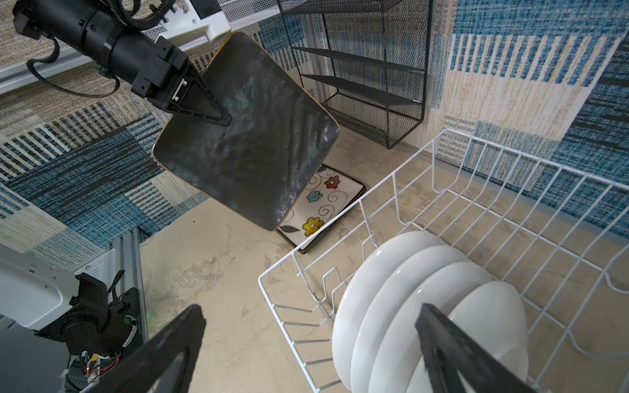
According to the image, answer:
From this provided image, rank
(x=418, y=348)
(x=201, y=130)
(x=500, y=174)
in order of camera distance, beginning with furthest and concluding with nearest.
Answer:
(x=500, y=174) > (x=201, y=130) > (x=418, y=348)

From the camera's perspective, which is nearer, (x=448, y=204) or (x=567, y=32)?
(x=567, y=32)

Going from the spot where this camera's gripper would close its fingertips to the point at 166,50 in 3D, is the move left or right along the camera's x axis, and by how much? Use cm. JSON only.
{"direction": "left", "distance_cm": 15.4}

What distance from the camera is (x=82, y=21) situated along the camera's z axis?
8.57 inches

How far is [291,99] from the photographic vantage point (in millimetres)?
333

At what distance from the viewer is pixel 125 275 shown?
54.9 centimetres

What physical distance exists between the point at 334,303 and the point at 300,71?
679mm

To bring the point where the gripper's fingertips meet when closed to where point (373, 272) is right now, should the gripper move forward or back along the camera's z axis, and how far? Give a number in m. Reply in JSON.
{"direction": "forward", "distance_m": 0.127}

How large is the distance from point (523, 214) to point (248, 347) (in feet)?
1.803

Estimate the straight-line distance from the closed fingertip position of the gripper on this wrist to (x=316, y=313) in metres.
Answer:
0.324

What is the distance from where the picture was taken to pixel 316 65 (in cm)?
76.3

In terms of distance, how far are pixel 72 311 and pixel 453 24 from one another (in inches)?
30.97

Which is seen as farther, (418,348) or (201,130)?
(201,130)

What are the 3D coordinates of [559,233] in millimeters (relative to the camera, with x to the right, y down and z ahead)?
(427, 64, 379)

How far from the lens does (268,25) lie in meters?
0.630

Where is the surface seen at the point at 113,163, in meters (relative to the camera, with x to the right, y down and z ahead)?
(-0.506, -0.073, 0.566)

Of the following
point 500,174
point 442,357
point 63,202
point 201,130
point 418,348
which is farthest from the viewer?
point 63,202

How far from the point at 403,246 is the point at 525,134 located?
1.251 feet

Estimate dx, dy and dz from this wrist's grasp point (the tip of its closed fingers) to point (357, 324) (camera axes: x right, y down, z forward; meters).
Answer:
(0.045, 0.067, 0.117)

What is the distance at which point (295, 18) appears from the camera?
2.186 ft

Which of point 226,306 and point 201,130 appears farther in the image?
point 226,306

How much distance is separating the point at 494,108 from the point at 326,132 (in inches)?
13.52

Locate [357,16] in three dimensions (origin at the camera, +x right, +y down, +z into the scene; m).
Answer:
(0.118, -0.419, 0.556)

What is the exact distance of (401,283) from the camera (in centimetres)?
20.9

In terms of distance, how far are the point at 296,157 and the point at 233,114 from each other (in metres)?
0.108

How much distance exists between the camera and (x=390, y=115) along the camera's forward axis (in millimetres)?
596

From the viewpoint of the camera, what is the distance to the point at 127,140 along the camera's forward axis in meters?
0.562
